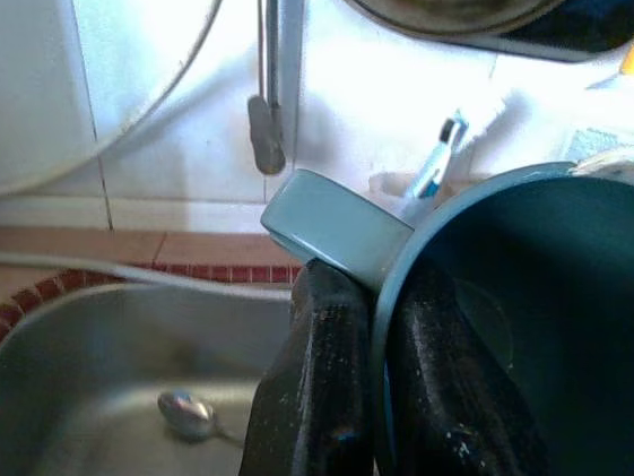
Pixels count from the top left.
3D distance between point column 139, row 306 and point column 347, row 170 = 24.1cm
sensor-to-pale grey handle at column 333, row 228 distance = 10.1cm
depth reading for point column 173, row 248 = 45.8cm
